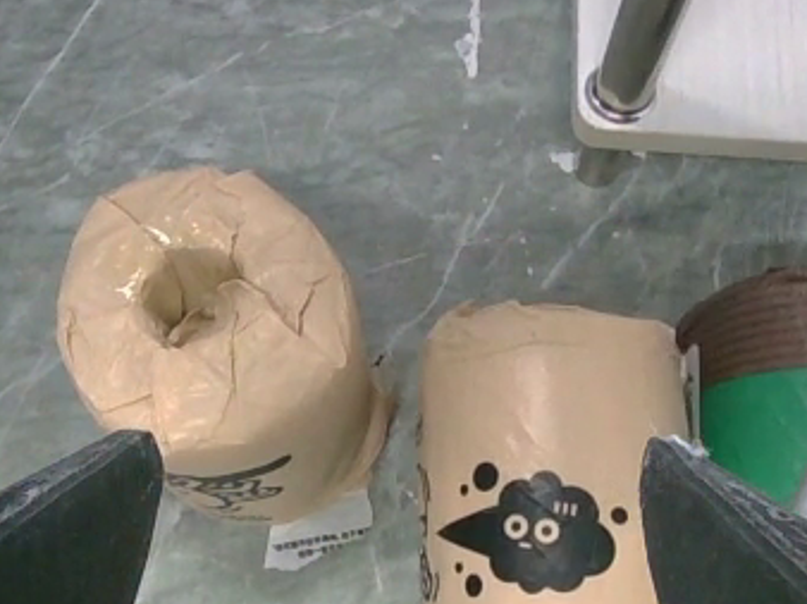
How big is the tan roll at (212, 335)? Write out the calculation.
Physical size ≈ 14.3 cm
Edge pixels: (159, 176), (274, 522)
Size in pixels = √((274 - 159)² + (522 - 176)²) = 365 px
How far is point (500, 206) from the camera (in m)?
0.456
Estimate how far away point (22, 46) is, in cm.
47.6
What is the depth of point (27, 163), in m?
0.456
